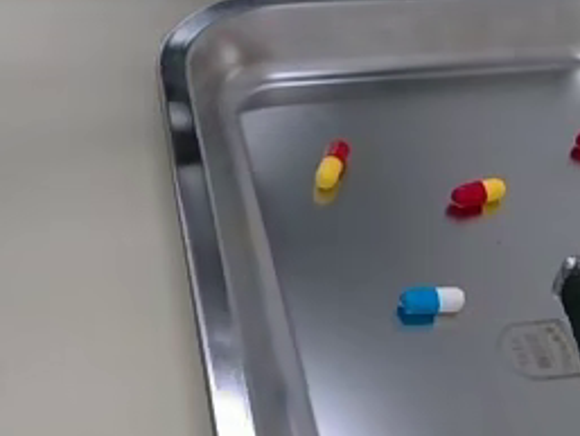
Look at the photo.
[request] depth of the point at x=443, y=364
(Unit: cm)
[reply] 24.8 cm
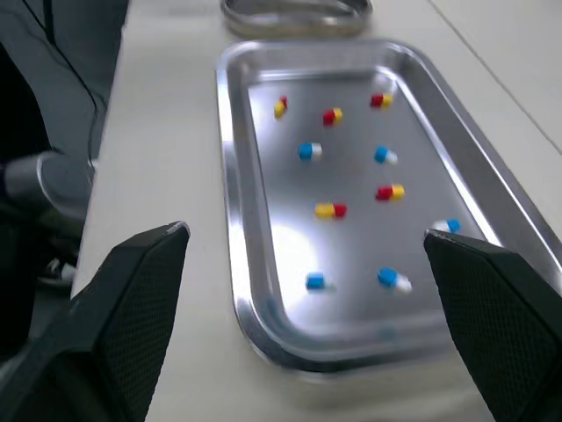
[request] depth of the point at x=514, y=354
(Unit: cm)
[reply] 6.4 cm
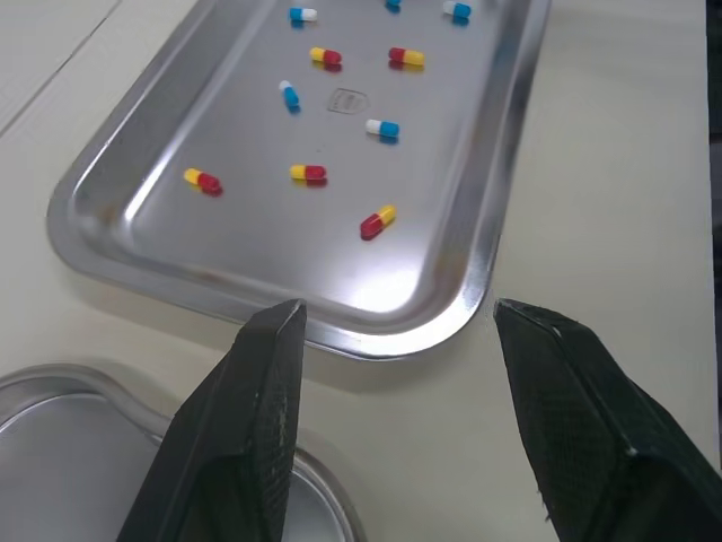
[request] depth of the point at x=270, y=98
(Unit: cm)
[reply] 26.6 cm
